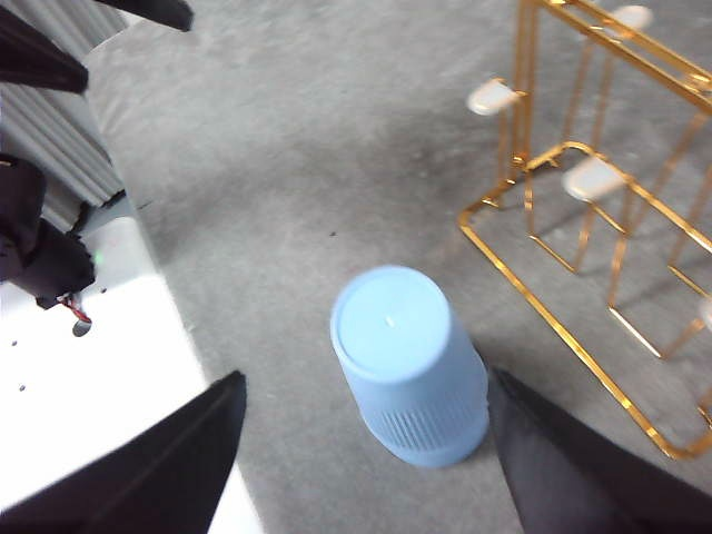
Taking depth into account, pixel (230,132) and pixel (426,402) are 15.9 inches apart.
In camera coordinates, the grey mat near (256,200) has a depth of 19.1 inches.
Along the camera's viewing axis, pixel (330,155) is 19.5 inches out.
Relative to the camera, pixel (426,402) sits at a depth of 9.7 inches.
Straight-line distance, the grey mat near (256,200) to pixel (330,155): 3.4 inches.
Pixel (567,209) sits 15.9 inches from the camera.
